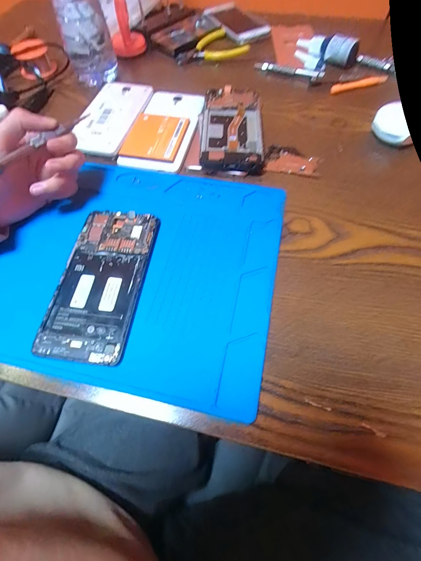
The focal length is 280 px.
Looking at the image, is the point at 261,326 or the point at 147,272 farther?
the point at 147,272

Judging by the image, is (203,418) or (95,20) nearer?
(203,418)

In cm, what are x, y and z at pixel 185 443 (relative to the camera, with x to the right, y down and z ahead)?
(-3.7, 24.6, 42.7)

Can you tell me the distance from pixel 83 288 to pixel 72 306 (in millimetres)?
18

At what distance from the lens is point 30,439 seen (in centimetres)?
43.6

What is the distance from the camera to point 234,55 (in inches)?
17.22

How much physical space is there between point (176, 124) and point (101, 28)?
0.172m

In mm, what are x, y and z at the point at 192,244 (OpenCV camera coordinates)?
(-17, -35, 271)

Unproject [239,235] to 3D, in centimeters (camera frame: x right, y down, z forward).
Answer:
(2.9, -4.4, 27.7)

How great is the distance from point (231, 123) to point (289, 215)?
0.492 ft

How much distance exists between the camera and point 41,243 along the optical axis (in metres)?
0.275

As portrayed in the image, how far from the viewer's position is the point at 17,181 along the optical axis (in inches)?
9.92

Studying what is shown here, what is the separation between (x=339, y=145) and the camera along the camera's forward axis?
0.340m

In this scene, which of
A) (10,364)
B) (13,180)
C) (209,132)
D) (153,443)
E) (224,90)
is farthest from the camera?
(153,443)

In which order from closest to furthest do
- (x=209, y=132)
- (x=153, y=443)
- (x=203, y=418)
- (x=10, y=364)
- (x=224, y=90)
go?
1. (x=203, y=418)
2. (x=10, y=364)
3. (x=209, y=132)
4. (x=224, y=90)
5. (x=153, y=443)

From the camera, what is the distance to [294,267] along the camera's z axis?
25.9 cm

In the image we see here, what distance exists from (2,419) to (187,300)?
0.390 m

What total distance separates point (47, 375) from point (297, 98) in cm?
44.5

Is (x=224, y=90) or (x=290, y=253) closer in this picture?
(x=290, y=253)

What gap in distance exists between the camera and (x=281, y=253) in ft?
0.873

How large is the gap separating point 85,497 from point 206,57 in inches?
24.86

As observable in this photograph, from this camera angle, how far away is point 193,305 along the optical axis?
24.4 cm

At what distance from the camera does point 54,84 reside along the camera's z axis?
415 millimetres
